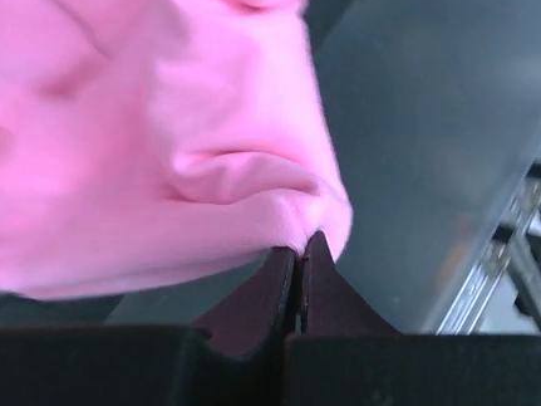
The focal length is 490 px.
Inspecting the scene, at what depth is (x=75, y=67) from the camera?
0.26 metres

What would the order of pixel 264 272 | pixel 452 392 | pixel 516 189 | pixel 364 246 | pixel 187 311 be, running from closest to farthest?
pixel 452 392 → pixel 264 272 → pixel 187 311 → pixel 364 246 → pixel 516 189

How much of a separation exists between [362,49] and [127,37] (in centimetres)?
22.0

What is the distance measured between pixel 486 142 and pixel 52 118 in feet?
1.59

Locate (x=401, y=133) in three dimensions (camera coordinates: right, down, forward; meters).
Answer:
(0.128, -0.068, 0.471)

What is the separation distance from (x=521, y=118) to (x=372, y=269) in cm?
31.3

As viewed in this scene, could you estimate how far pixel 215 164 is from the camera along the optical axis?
0.519 ft

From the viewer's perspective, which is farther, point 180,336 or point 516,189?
point 516,189

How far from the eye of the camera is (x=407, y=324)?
55.1cm

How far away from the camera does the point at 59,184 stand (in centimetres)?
25.0

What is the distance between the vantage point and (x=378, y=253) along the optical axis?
0.49 metres

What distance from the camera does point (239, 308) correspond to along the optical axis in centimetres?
9.0

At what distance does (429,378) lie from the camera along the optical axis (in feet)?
0.10

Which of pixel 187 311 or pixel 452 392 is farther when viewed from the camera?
pixel 187 311

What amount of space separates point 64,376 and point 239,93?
5.24 inches

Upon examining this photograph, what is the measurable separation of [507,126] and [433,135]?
15.9cm

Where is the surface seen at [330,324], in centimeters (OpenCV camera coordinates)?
(1.0, 2.0, 8.0)

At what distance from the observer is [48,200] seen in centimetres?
24.9

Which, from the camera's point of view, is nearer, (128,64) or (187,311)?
(128,64)

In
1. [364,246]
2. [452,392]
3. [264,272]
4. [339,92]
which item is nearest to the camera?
[452,392]

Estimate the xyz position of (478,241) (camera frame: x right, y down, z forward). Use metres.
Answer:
(0.268, 0.050, 0.610)

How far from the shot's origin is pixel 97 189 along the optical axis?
24.2cm

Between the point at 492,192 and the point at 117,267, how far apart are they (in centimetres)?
54.6
